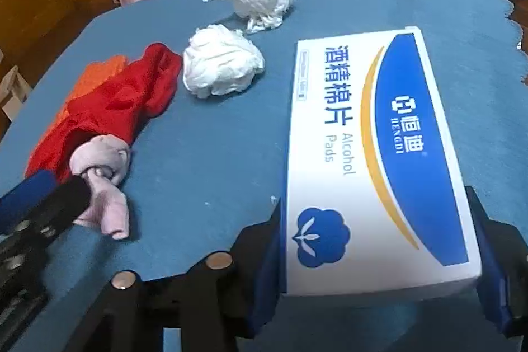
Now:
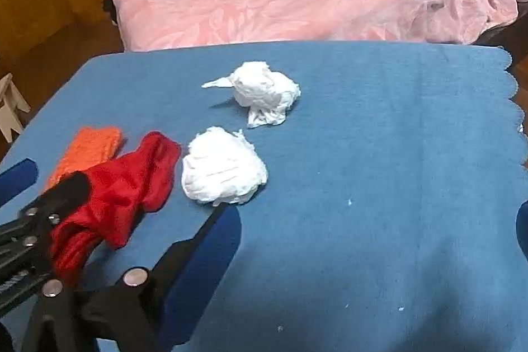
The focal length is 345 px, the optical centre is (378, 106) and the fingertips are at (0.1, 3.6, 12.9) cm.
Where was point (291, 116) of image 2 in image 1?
[288, 20]
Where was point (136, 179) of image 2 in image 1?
[138, 83]
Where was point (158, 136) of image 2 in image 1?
[160, 46]
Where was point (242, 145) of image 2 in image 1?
[240, 37]
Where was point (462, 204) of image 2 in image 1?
[456, 75]
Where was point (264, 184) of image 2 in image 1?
[261, 72]
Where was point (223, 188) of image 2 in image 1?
[220, 71]
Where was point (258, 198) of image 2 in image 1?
[256, 87]
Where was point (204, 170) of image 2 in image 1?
[203, 56]
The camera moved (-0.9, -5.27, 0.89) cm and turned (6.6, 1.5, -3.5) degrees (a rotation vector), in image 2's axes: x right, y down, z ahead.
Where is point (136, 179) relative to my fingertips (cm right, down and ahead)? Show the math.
In image 1: (138, 83)
Lens distortion: too large to triangulate
Depth by eye: about 18.8 cm
Right of the camera: about -16.5 cm
Down from the camera: about 5.0 cm
From the fingertips = (right, down, depth) - fingertips = (-16.5, 5.0, 18.8) - (0.1, 3.6, 12.9) = (-16.6, 1.4, 5.9) cm
Between the fingers? no
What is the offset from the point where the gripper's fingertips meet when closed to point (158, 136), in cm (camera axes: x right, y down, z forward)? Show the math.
In image 1: (160, 46)
Lens distortion: too large to triangulate
Depth by eye: about 21.6 cm
Right of the camera: about -16.3 cm
Down from the camera: about 2.2 cm
From the fingertips = (right, down, depth) - fingertips = (-16.3, 2.2, 21.6) - (0.1, 3.6, 12.9) = (-16.4, -1.4, 8.7) cm
Between the fingers? no
